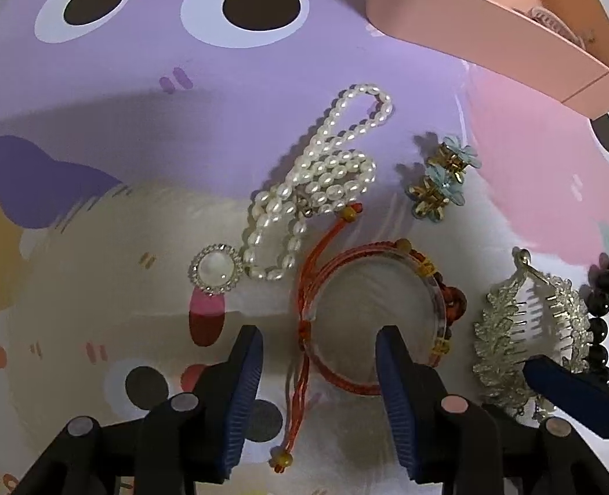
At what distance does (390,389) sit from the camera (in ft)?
0.310

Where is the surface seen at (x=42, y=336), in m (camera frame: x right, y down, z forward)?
(-0.109, 0.037, 0.115)

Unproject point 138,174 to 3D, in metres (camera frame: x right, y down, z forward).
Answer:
(-0.067, -0.029, 0.131)

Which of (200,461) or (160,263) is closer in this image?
(200,461)

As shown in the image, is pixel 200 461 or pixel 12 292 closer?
pixel 200 461

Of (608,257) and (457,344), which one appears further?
(608,257)

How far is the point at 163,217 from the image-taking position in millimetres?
130

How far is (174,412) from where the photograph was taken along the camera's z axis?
0.075m

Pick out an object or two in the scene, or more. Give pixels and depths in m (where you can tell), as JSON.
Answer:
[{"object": "white pearl necklace", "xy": [322, 179]}, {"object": "round pearl brooch", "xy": [216, 270], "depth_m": 0.130}, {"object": "pink plastic tray", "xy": [467, 33], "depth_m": 0.143}, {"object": "red bracelet", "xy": [374, 312]}, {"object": "cartoon-printed mat", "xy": [84, 202], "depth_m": 0.126}]

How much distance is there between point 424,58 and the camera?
0.159 m

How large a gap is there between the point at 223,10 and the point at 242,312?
0.478 ft

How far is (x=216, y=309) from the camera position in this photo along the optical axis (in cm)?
12.8

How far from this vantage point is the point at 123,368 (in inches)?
4.68

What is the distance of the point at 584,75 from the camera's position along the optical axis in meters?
0.141

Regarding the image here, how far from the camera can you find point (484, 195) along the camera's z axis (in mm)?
151

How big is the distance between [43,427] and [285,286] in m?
0.125

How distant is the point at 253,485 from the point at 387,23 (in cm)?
21.8

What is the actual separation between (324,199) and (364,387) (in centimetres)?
7.4
